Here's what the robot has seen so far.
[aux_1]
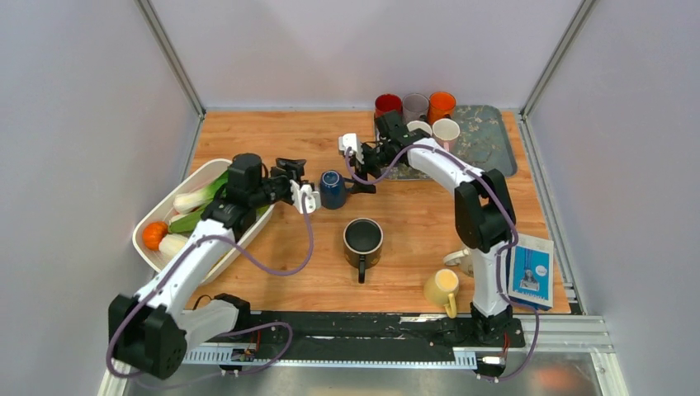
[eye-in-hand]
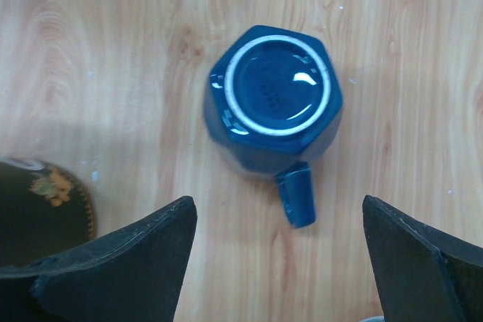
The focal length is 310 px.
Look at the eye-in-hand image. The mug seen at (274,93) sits 13.8cm from the camera.
